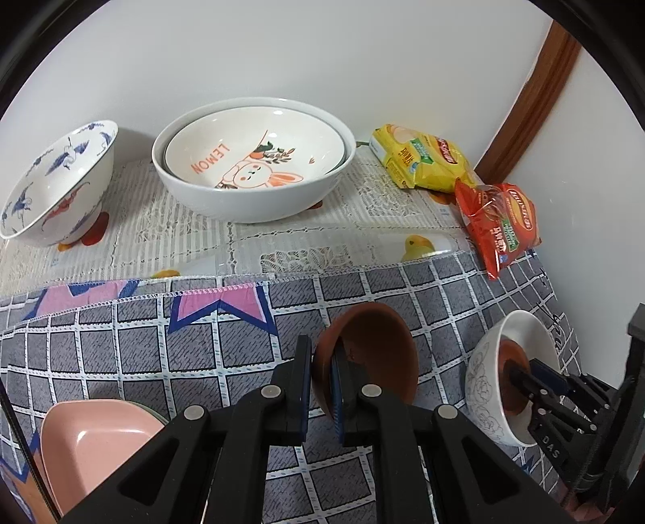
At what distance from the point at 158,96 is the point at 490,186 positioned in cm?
44.0

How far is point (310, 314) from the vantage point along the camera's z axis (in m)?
0.188

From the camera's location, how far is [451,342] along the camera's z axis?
0.660 feet

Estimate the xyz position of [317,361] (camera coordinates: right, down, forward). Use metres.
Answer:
(0.000, 0.036, 0.106)

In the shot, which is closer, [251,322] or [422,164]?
[251,322]

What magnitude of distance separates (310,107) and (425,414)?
12.27 inches

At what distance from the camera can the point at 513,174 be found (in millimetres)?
409

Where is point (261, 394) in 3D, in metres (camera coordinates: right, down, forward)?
(-0.018, 0.037, 0.073)

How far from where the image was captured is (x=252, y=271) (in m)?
0.192

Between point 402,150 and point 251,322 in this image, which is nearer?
point 251,322

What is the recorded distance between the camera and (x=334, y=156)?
0.223m

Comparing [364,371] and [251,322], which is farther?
[251,322]

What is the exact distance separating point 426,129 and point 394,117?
0.258 feet

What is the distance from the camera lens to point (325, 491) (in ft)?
0.411

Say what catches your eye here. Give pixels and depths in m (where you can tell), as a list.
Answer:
- crane-pattern bowl (57, 186)
- red snack bag (500, 226): 0.232 m
- pink dish (93, 448)
- small brown bowl (375, 355): 0.130 m
- yellow snack bag (419, 161): 0.261 m
- large white bowl (242, 198): 0.157 m

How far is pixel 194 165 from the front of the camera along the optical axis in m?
0.220

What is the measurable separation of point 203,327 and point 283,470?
0.382 feet

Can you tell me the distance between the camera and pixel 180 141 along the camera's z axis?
0.657 ft
